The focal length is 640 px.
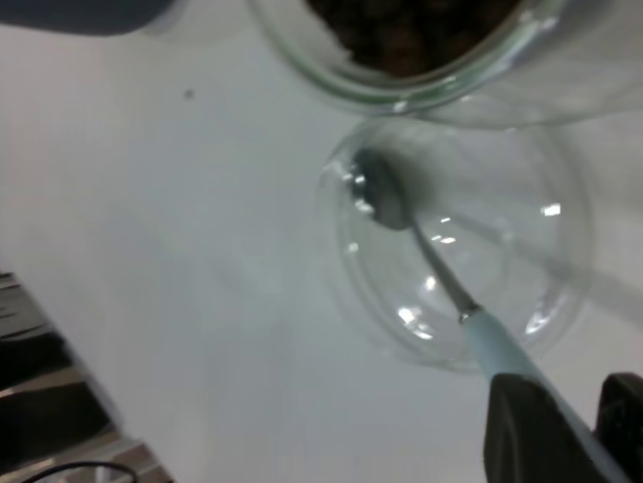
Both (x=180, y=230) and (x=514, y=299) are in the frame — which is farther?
(x=180, y=230)

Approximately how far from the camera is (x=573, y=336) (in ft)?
0.590

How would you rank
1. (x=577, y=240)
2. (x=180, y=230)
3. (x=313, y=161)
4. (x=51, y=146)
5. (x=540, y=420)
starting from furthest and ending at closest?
(x=51, y=146), (x=180, y=230), (x=313, y=161), (x=577, y=240), (x=540, y=420)

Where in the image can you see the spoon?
(426, 258)

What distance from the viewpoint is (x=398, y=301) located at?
225mm

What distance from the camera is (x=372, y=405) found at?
0.248 m

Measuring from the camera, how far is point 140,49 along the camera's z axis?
31.5cm

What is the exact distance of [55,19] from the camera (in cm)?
25.7

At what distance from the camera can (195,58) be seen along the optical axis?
0.283 metres

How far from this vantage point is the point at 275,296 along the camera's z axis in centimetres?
27.9

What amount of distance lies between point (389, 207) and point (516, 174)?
0.049 metres

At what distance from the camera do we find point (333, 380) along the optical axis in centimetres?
26.2

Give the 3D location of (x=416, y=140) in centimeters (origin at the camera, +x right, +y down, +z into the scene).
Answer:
(3.0, -3.2, 20.4)

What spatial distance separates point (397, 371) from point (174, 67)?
172mm

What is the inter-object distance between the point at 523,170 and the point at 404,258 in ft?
0.178

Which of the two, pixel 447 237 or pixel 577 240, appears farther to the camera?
pixel 447 237

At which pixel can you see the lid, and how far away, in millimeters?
[458,236], 200 millimeters

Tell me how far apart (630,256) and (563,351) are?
1.38 inches

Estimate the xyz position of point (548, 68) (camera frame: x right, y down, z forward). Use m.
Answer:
(0.059, -0.045, 0.168)
